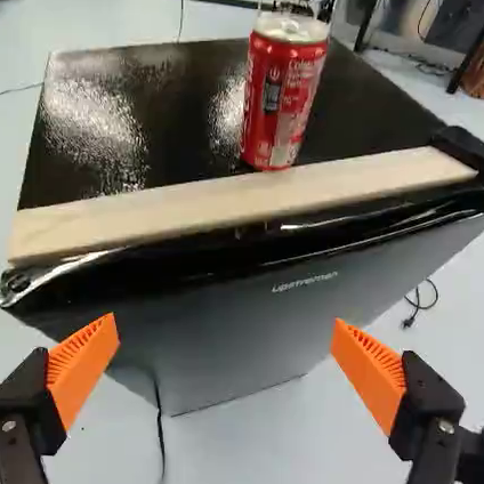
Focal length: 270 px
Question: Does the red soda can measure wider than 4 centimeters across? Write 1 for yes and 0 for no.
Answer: 1

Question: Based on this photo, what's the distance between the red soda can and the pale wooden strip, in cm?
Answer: 9.0 centimeters

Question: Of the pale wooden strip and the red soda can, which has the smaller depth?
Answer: the red soda can

